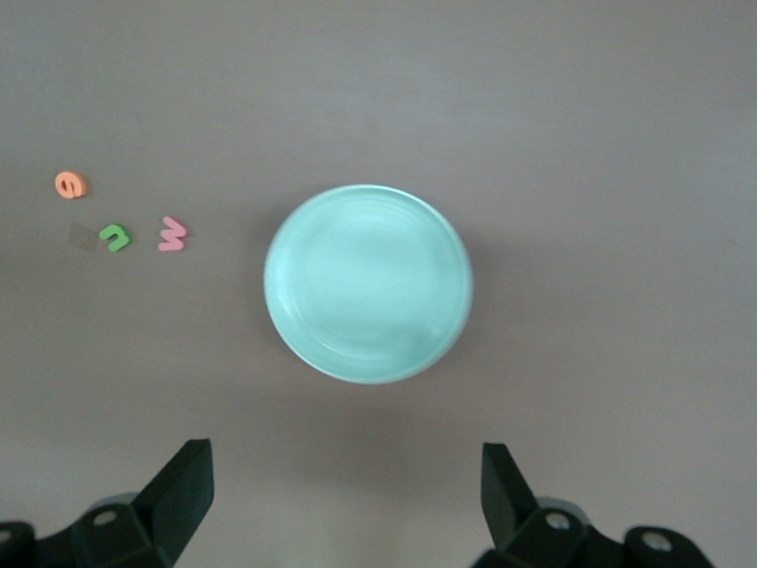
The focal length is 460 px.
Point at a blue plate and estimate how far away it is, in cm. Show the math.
Position in the image: (369, 281)
Opposite edges: (264, 284), (472, 284)
Apparent size = 472 - 264 = 208 px
True size: about 20.4 cm
Depth = focal length * true size / apparent size = 460 * 20.4 / 208 = 45.1 cm
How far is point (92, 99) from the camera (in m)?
0.43
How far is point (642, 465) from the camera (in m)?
0.52
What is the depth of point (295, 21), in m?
0.41
